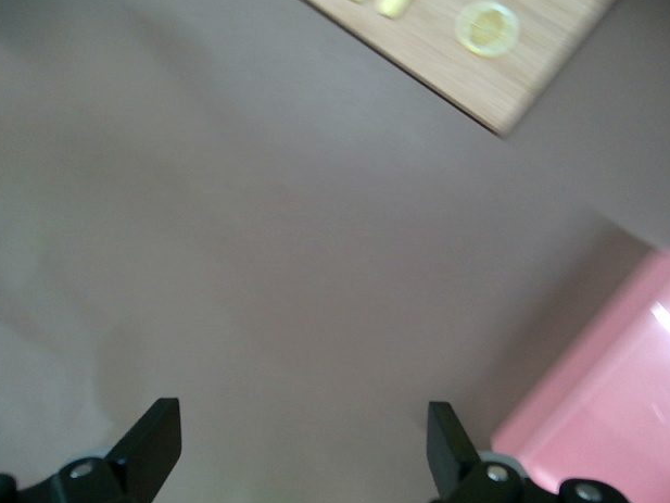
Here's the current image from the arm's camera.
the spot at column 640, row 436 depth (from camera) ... 47.2 cm
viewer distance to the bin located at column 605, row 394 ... 47.9 cm
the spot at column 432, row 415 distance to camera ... 14.2 cm
